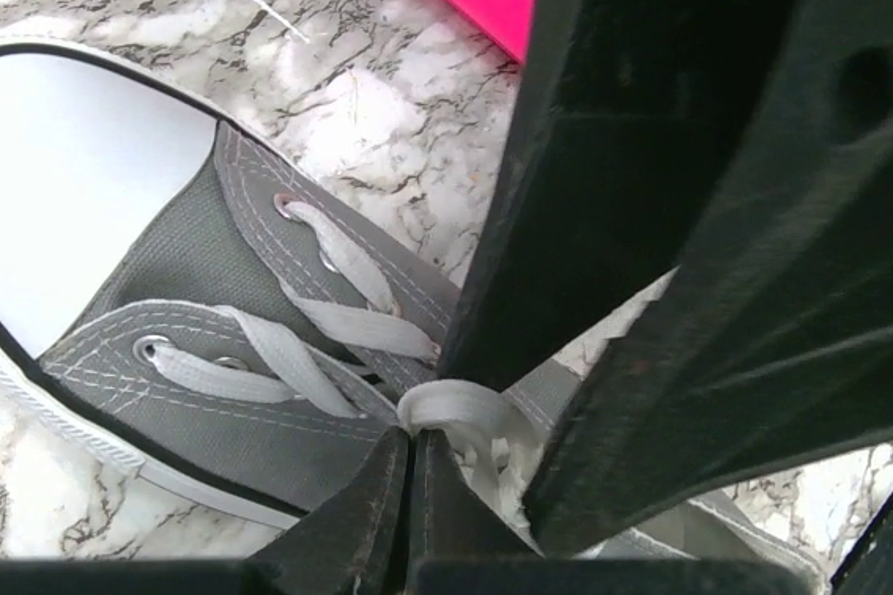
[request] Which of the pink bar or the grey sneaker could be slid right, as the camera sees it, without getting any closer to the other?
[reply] The pink bar.
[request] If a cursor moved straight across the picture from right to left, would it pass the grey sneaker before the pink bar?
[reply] No.
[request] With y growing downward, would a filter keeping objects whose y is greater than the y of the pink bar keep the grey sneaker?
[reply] Yes.
